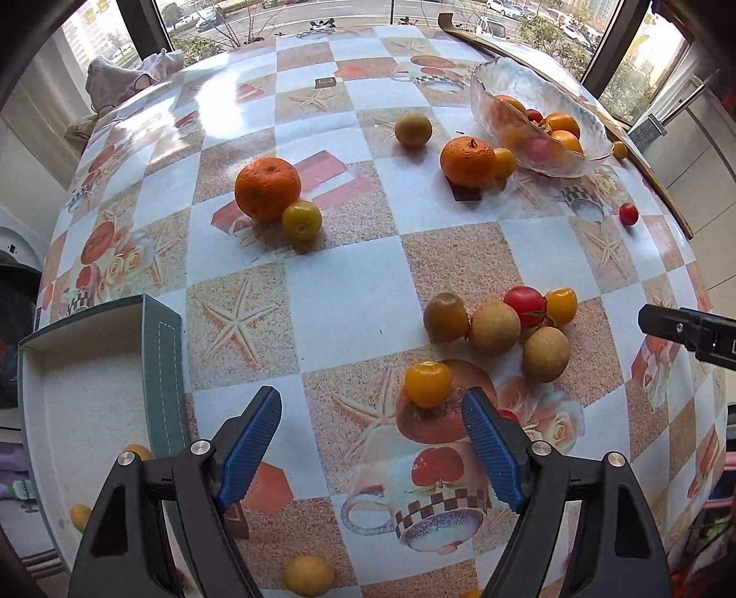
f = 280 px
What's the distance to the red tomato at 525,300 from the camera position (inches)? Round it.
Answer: 5
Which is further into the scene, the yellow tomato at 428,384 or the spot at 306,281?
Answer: spot at 306,281
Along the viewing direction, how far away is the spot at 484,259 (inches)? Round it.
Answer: 6
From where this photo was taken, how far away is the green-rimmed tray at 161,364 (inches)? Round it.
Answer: 5
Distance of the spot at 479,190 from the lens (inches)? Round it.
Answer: 7
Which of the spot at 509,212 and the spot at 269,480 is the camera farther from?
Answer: spot at 509,212
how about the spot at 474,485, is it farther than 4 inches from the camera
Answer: Yes
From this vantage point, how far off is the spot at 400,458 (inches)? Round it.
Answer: 5
